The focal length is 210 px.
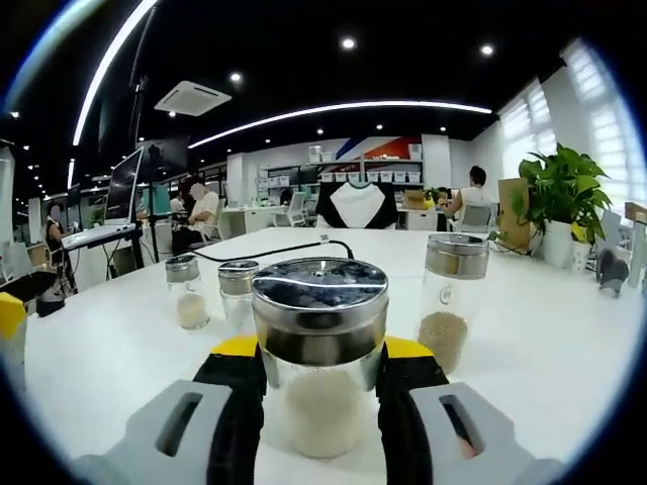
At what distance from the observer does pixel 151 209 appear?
1322mm

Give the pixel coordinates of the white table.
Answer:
[111, 354]

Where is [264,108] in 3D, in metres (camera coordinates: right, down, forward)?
(-1.126, -2.646, 3.510)

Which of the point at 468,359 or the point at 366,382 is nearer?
the point at 366,382

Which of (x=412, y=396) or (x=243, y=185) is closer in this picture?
(x=412, y=396)

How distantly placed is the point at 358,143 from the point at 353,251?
16.372 feet

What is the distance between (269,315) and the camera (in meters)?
0.070

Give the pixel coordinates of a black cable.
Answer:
(273,252)

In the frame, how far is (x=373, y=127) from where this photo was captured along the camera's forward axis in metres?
4.476

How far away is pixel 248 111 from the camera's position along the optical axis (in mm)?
3527

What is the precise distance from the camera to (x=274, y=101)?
327.9 cm

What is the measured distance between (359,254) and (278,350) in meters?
0.524

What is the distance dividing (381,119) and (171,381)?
5184 mm

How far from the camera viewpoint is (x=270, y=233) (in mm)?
961

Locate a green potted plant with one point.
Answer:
(559, 202)

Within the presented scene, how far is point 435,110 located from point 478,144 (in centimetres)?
131.8

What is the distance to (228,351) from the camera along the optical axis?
8.1cm

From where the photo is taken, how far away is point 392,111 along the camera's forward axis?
3.720 metres

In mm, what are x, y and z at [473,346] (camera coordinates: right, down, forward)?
(168, 114, 171)

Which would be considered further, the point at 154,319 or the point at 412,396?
the point at 154,319
